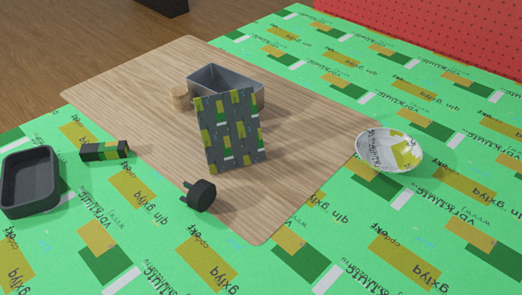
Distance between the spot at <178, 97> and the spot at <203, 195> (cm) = 22.3
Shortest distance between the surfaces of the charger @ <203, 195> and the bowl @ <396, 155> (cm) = 20.3
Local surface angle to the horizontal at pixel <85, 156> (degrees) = 89
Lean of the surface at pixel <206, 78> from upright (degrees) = 0
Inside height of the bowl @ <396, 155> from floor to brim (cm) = 1.9
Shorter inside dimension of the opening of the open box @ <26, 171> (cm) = 5.9
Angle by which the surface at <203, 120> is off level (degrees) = 62
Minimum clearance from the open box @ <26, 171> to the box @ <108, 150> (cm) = 3.3
